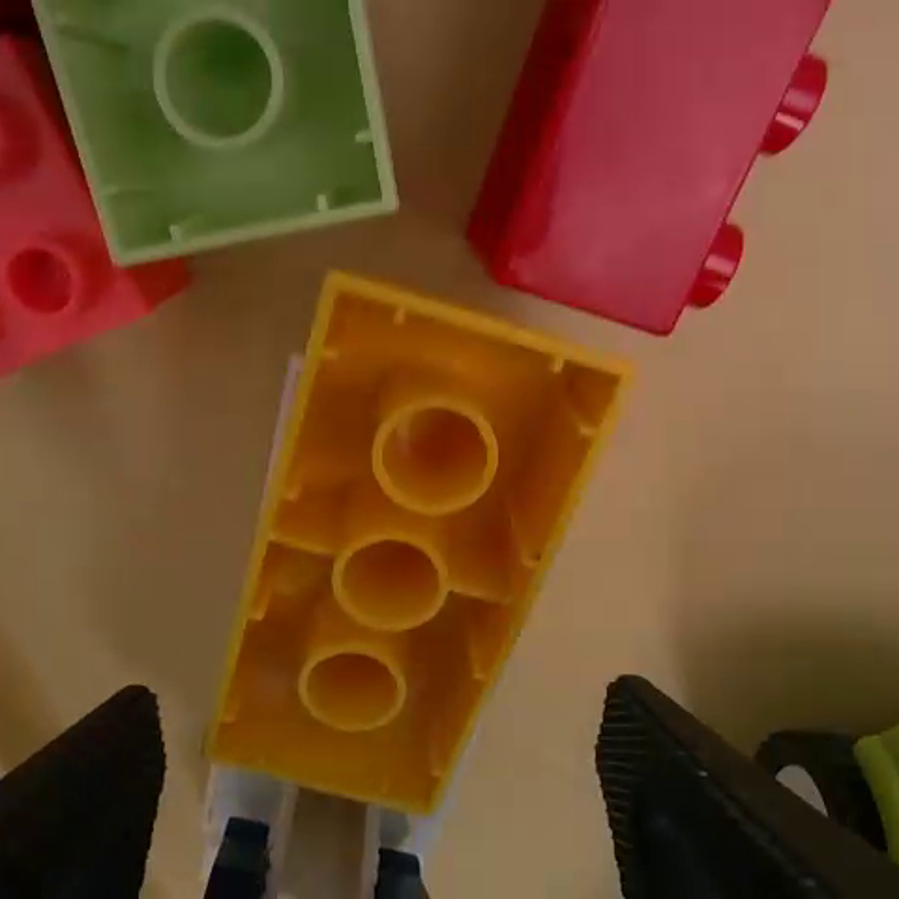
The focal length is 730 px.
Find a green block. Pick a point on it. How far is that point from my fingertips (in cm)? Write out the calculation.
Where the fingertips would meet: pixel (383, 722), depth ≈ 9.5 cm
Green block: pixel (122, 167), depth ≈ 8.0 cm
Ahead = object depth - fingertip depth = 8.0 - 9.5 = -1.5 cm
Right of the fingertips ≈ -2.9 cm
Down from the fingertips ≈ -6.6 cm
Straight-line distance = sqrt(ahead^2 + right^2 + down^2) = sqrt((-1.5)^2 + (-2.9)^2 + (-6.6)^2) = 7.4 cm
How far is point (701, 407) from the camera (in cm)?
11.0
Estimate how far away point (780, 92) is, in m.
0.07
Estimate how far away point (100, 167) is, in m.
0.08
